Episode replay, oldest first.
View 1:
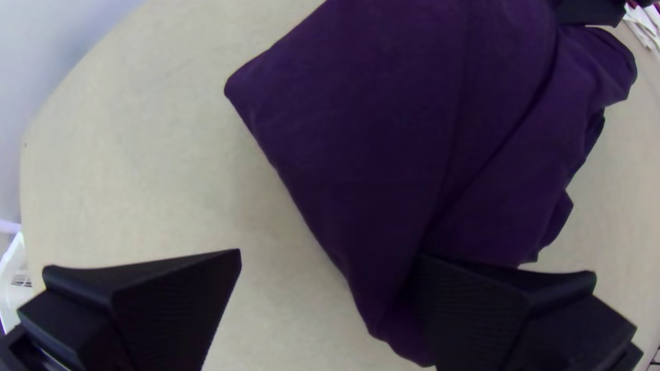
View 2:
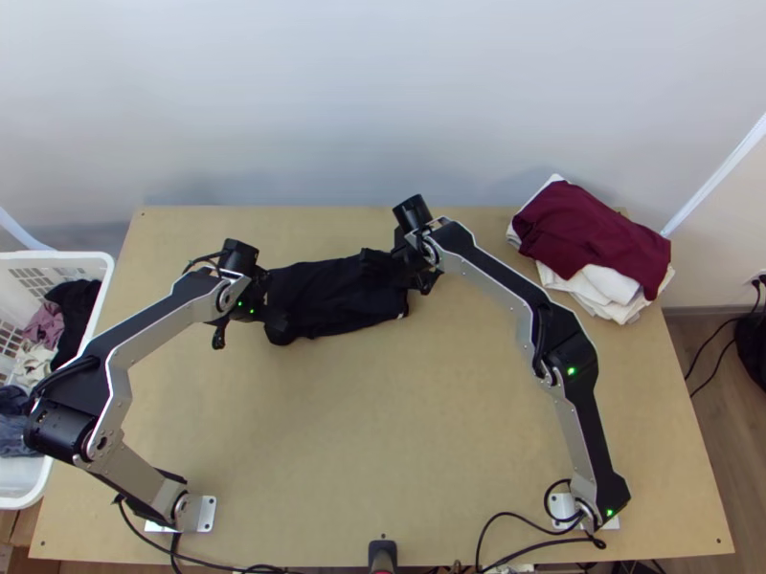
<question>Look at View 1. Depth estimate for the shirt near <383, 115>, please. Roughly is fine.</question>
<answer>0.09 m</answer>
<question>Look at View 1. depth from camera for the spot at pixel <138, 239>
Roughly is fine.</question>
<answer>0.14 m</answer>
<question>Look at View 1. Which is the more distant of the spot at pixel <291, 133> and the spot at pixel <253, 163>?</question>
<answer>The spot at pixel <253, 163></answer>
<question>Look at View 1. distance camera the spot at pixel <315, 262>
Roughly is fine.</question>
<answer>0.13 m</answer>
